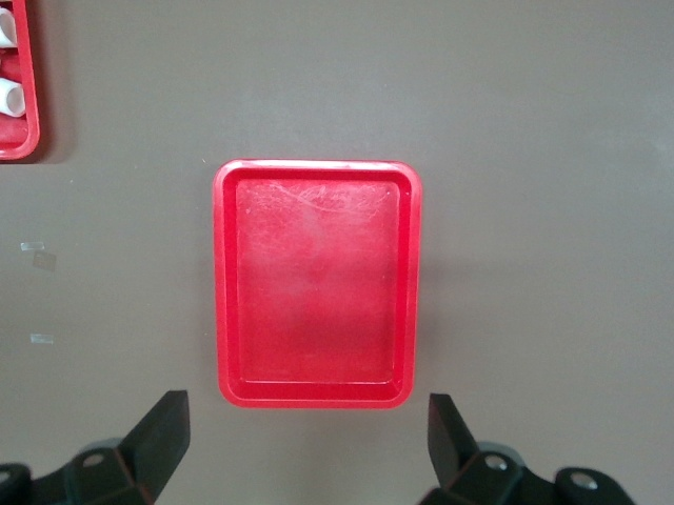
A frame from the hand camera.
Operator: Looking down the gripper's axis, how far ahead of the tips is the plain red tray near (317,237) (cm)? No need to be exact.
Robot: 39 centimeters
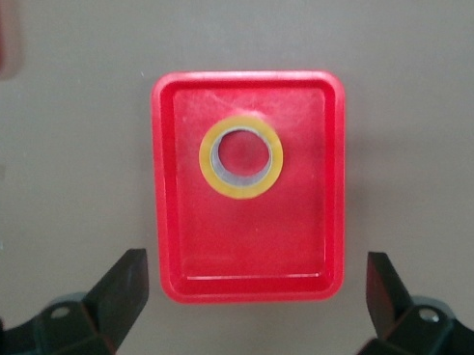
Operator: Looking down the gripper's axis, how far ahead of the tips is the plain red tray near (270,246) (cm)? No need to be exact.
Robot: 38 centimeters
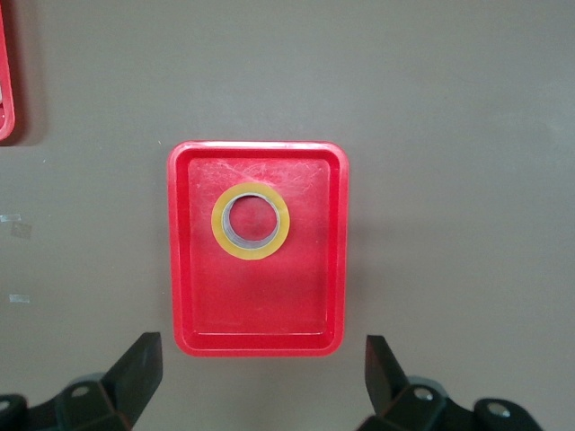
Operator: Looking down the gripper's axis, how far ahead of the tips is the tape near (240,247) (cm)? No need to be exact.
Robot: 33 centimeters
